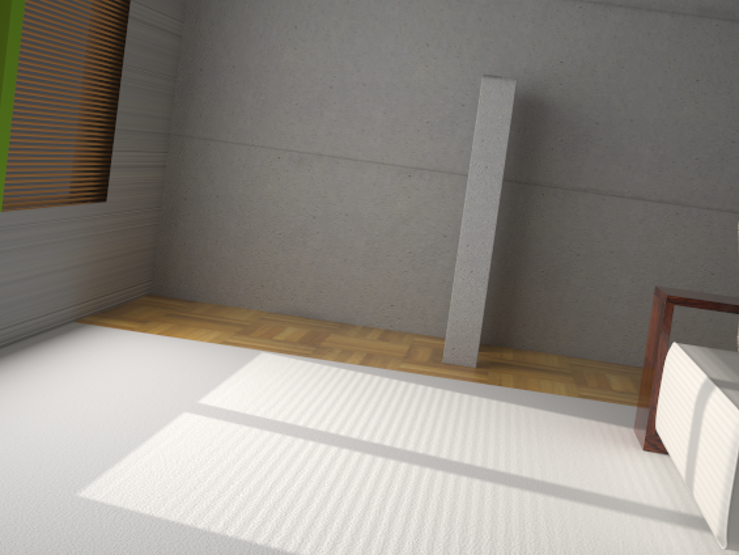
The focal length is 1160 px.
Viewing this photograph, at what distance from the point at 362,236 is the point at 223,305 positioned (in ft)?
3.46

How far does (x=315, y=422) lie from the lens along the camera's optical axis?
498 centimetres

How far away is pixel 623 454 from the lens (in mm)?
5093

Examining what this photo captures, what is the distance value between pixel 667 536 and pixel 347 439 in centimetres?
138

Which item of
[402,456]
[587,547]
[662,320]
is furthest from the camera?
[662,320]

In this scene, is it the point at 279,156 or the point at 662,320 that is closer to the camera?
the point at 662,320

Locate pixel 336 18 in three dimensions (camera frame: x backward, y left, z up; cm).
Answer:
(-757, 22, 170)

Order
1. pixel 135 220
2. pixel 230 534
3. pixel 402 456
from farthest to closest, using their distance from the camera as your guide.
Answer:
pixel 135 220 > pixel 402 456 > pixel 230 534

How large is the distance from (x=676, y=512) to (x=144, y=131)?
4282 millimetres

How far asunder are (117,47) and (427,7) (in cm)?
203

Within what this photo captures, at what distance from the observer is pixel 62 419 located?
4.51 m

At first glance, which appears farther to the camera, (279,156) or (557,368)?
(279,156)

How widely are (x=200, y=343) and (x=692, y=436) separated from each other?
3.03m

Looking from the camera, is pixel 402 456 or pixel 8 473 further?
pixel 402 456

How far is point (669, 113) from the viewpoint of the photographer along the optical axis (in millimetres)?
7378

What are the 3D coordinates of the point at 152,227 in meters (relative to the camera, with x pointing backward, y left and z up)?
(-7.72, 1.43, 0.34)

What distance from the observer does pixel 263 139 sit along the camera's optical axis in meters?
7.71

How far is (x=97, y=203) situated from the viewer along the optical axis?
21.7 ft

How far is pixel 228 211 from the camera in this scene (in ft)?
25.5

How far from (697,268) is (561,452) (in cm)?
289

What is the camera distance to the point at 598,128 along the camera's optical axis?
7.44 metres

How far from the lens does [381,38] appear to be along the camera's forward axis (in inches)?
297

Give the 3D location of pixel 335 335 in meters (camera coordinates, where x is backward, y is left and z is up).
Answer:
(-7.22, 0.21, -0.36)
